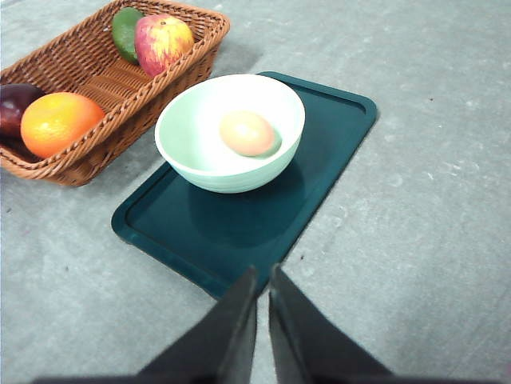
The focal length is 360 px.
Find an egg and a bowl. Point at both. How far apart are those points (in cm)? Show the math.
Egg: at (247, 134), depth ≈ 34.0 cm
Bowl: at (187, 135), depth ≈ 35.5 cm
Offset in the image plane ≈ 6.0 cm
Depth offset = 35.5 − 34.0 = 1.5 cm
Distance = √(offset in the image plane² + depth offset²) = √(6.0² + 1.5²) = 6.2 cm
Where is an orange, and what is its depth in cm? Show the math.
Position in the image: (59, 118)
Edge pixels: (24, 142), (87, 97)
Apparent size = √((87 − 24)² + (142 − 97)²) = 77 px
Real size ≈ 7.3 cm
Depth = focal length × real size / apparent size = 360 × 7.3 / 77 = 34.1 cm
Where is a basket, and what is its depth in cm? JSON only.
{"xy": [81, 62], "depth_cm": 46.2}
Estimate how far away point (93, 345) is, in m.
0.27
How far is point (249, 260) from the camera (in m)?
0.30
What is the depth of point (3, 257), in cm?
33.2
